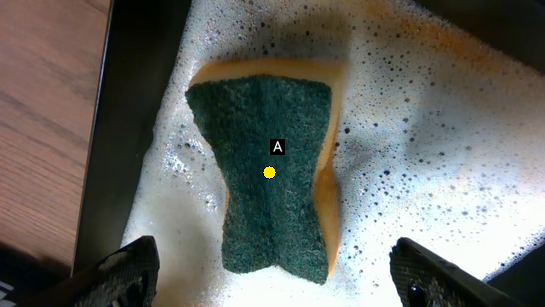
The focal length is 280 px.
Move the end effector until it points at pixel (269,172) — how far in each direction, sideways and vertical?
Left: 1 mm; up: 19 mm
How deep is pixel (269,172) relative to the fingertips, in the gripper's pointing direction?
About 22 mm
